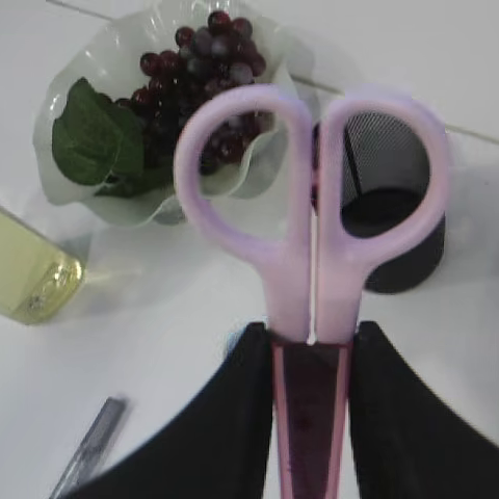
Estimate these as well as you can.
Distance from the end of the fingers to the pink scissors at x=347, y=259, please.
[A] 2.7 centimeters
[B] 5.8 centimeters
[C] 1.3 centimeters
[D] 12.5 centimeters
A
